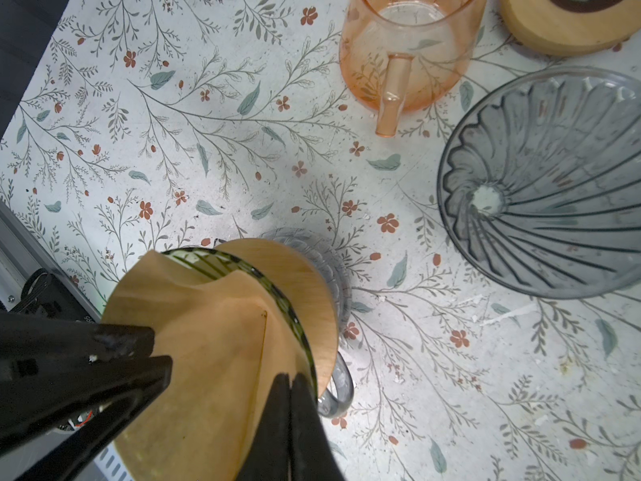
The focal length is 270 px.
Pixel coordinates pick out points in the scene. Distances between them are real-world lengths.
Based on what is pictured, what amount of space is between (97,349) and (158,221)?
21.6 cm

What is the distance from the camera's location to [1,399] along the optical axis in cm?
5.8

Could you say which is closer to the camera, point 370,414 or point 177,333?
point 177,333

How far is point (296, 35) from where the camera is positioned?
0.254 metres

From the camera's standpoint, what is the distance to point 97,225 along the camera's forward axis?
0.291 meters

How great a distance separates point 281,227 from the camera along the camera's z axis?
0.848 feet

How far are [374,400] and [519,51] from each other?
0.966 ft

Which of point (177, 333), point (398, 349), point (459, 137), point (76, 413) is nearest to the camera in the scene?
point (76, 413)

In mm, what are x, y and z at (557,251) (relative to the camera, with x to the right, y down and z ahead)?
(137, 5, 175)

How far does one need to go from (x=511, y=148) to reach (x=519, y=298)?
0.363ft

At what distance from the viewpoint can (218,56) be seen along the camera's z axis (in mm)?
266

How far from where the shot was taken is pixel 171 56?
27.4 centimetres

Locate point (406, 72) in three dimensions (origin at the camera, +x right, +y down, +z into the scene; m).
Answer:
(0.053, -0.099, 0.174)

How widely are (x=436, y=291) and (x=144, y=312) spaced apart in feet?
0.708

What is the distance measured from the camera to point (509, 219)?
0.707 ft

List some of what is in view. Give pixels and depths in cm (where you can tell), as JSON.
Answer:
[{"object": "coffee filter", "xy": [220, 354], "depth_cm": 14.0}, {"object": "gray glass dripper", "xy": [561, 183]}]

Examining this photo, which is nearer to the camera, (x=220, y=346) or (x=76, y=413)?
(x=76, y=413)

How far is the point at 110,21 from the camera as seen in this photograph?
0.286m
